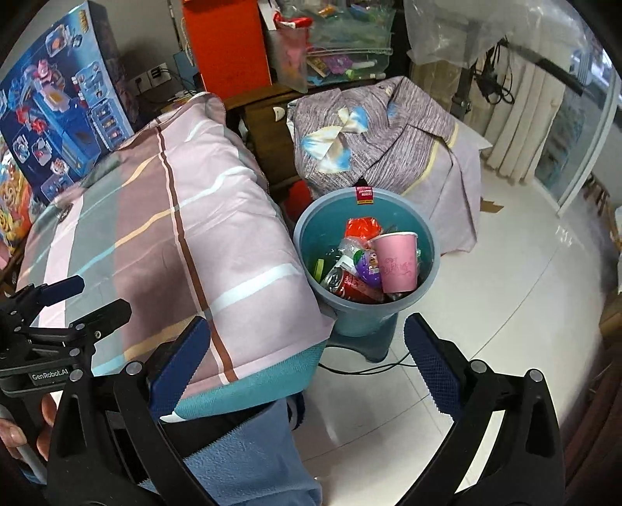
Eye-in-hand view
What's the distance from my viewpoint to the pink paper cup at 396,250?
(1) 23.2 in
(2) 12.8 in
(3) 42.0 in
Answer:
2
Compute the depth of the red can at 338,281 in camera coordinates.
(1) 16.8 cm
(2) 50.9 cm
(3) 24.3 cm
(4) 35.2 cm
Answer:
4
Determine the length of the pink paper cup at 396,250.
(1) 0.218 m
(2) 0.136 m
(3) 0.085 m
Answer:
3
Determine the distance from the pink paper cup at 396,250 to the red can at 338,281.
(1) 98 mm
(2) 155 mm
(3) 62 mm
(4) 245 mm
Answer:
1
